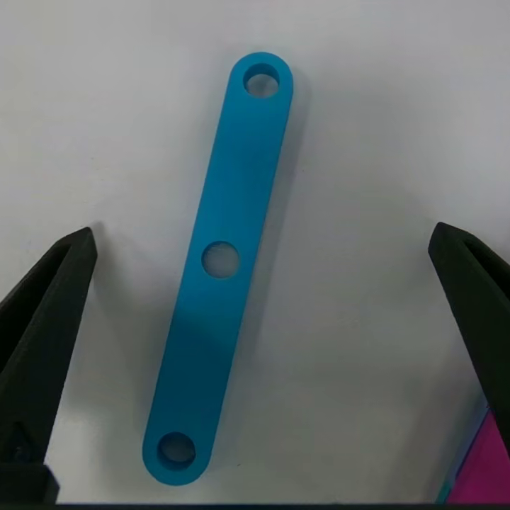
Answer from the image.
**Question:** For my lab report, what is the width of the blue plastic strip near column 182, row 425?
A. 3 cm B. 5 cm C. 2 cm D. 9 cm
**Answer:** C.

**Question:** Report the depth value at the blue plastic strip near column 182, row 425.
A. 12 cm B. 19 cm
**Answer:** A.

